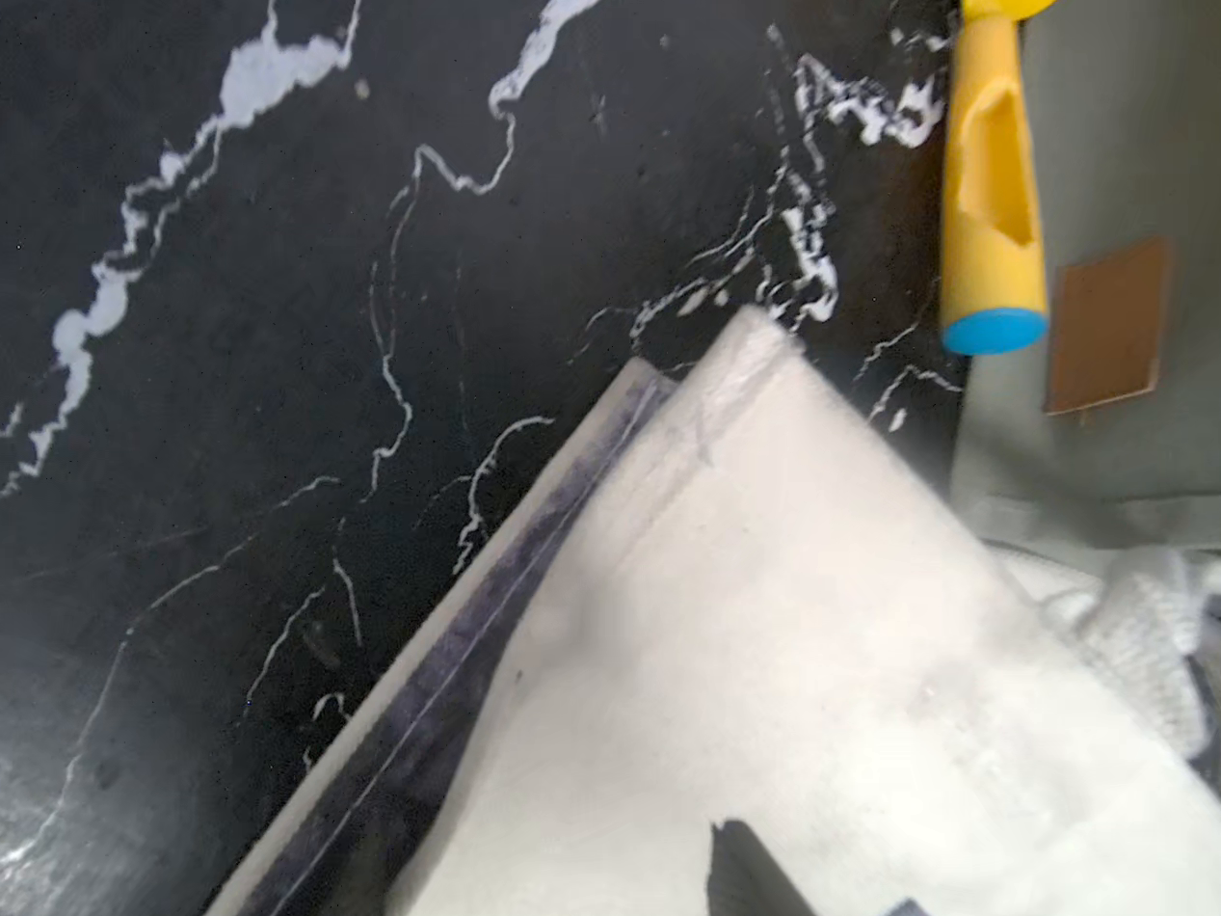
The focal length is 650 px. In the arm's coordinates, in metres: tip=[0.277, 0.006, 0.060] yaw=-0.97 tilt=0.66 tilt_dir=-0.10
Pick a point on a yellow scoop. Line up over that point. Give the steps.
Yellow scoop: at (992, 218)
Where the gripper would land: (475, 774)
Error right in the picture ≈ 0.148 m
Error up in the picture ≈ 0.123 m
Picture right, in the arm's axes = (cos(yaw), sin(yaw)) = (cos(-0.97), sin(-0.97)) = (0.565, -0.825)
Picture up, in the arm's axes = (-sin(yaw), cos(yaw)) = (0.825, 0.565)
Move = error right × picture right + error up × picture up = 0.148 × (0.565, -0.825) + 0.123 × (0.825, 0.565) = (0.185, -0.053) m
Target = tip + move = (0.277, 0.006) + (0.185, -0.053) = (0.462, -0.047) m
Length of the move = √(0.185² + (-0.053)²) = 0.192 m
Lined up already (within 0.02 m)? 0.192 ≥ 0.02, so no
